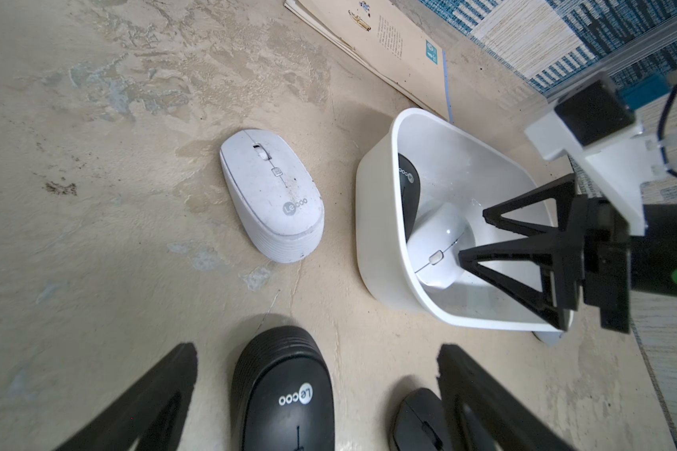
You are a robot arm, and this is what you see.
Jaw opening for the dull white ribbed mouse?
Approx. 5.8 centimetres.
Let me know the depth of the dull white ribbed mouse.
Approx. 17.7 centimetres.
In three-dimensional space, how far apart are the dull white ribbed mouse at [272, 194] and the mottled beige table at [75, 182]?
Approx. 10.9 centimetres.
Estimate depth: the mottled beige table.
Approx. 14.9 centimetres.
